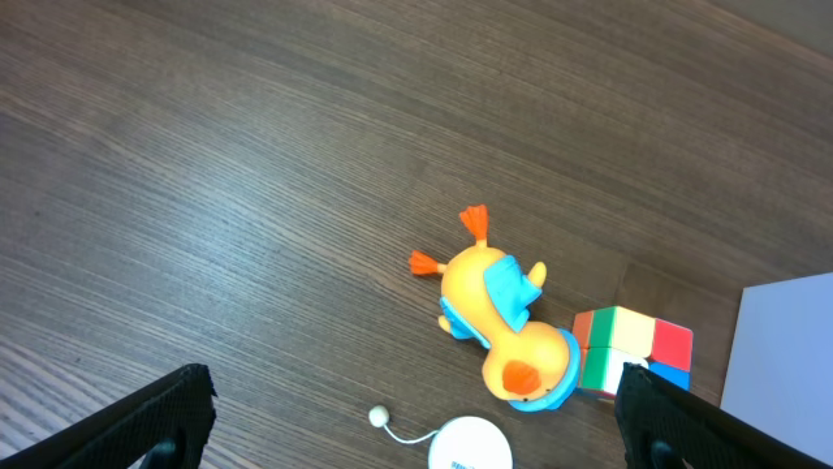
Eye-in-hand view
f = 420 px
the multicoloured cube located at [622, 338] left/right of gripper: right
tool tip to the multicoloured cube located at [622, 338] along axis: 0.12 meters
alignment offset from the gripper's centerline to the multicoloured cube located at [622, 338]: right: 0.12 meters, down: 0.09 meters
